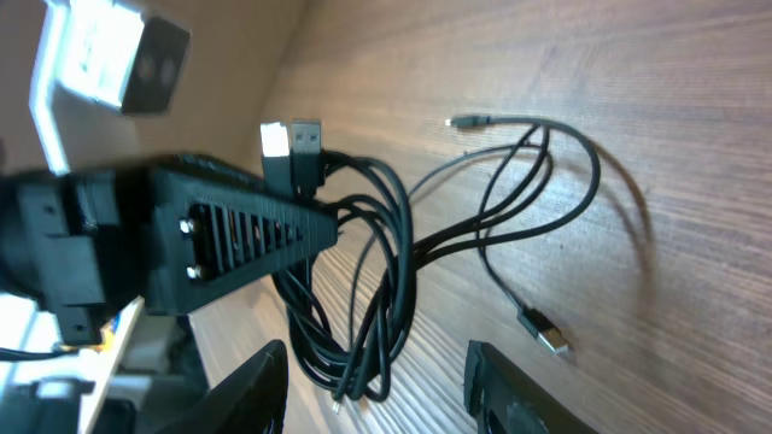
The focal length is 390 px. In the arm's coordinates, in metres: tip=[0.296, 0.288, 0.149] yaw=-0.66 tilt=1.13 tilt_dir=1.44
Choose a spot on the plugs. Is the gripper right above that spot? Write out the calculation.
Plugs: pixel (294, 142)
Going straight down, the gripper lands at: (619, 386)
Gap right in the picture: about -0.051 m
Gap up in the picture: about 0.091 m
Picture right, in the arm's axes = (cos(yaw), sin(yaw)) = (cos(-0.66), sin(-0.66)) = (0.790, -0.613)
Picture up, in the arm's axes = (-sin(yaw), cos(yaw)) = (0.613, 0.790)
Move = gap right * picture right + gap up * picture up = -0.051 * (0.790, -0.613) + 0.091 * (0.613, 0.790) = (0.015, 0.103) m
Goal = tip + move = (0.296, 0.288) + (0.015, 0.103) = (0.311, 0.391) m
Length of the move = sqrt(0.015^2 + 0.103^2) = 0.104 m
Lined up (within 0.02 m)? 0.104 >= 0.02, so no
